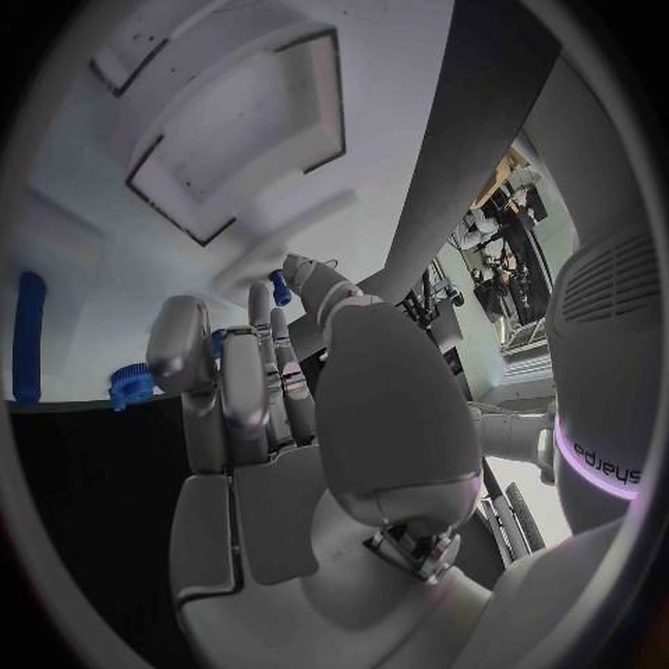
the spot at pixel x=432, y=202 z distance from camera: 0.169m
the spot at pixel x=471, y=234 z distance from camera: 1.778m
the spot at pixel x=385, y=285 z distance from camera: 0.358m
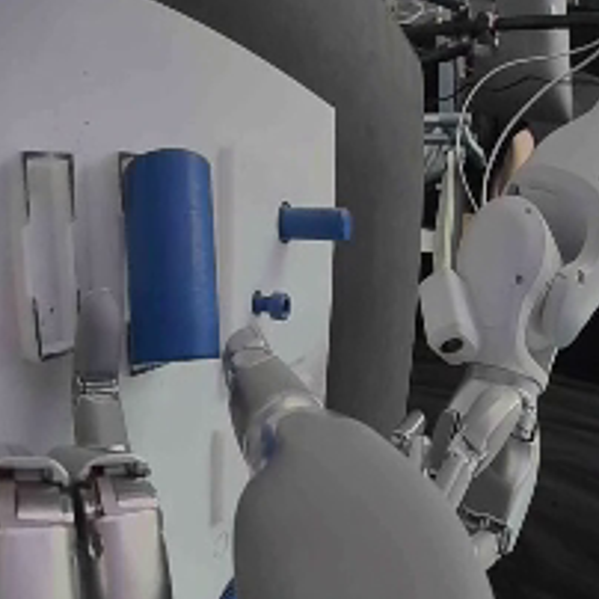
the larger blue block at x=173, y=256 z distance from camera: 0.125m
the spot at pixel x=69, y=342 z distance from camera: 0.120m
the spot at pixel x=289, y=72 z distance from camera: 0.278m
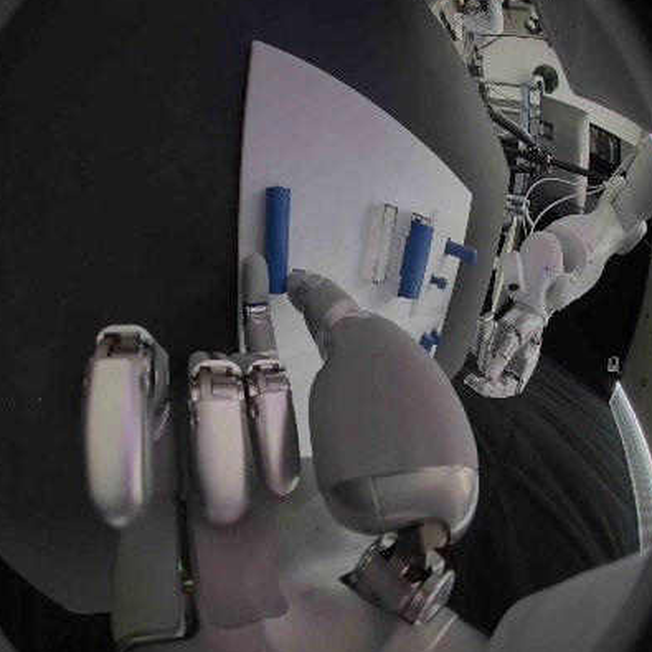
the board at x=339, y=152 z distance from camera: 0.141m
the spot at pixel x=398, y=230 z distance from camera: 0.190m
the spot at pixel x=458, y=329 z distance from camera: 0.497m
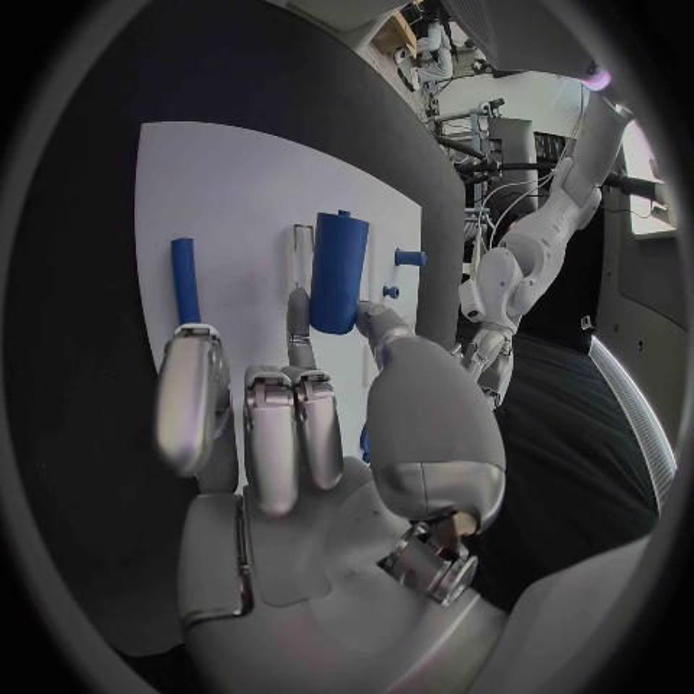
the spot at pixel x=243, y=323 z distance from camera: 0.142m
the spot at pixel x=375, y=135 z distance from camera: 0.200m
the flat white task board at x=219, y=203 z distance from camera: 0.108m
